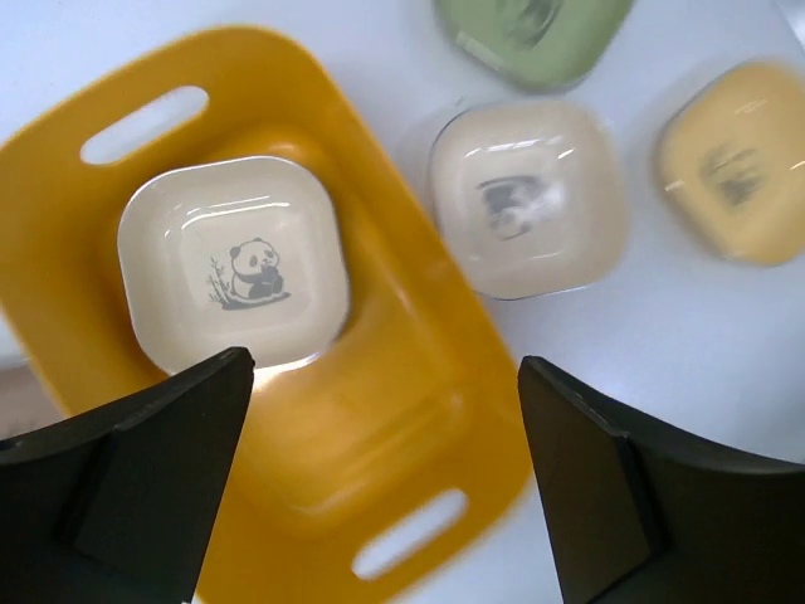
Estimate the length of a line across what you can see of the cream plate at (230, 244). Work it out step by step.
Physical size ≈ 14.0 cm
Opposite edges: (124, 286), (340, 246)
Apparent size = √((340 - 124)² + (286 - 246)²) = 220 px
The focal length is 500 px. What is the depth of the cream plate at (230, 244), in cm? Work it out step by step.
Depth = focal length · physical size / apparent size = 500 · 14.0 / 220 = 31.8 cm
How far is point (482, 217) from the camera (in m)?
0.39
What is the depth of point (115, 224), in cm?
34.3
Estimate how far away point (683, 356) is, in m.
0.40
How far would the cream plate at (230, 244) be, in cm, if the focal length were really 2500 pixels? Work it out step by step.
Depth = focal length · physical size / apparent size = 2500 · 14.0 / 220 = 159.1 cm
